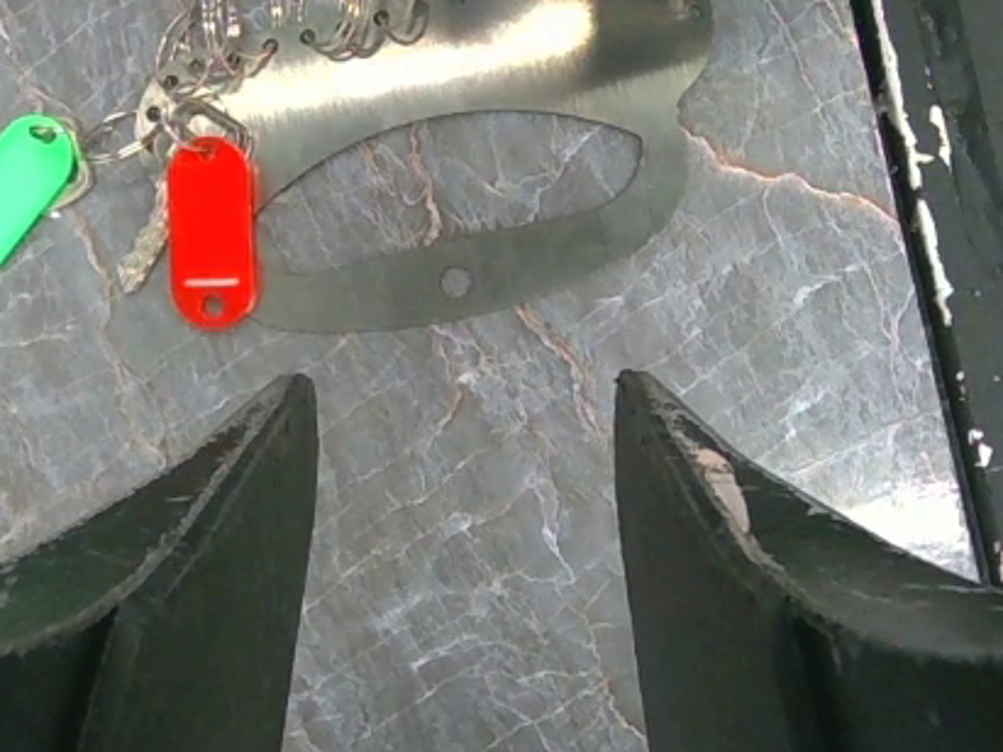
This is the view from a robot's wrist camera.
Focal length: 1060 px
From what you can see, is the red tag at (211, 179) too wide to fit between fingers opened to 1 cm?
yes
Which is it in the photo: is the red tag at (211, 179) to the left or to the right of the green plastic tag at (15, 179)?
right
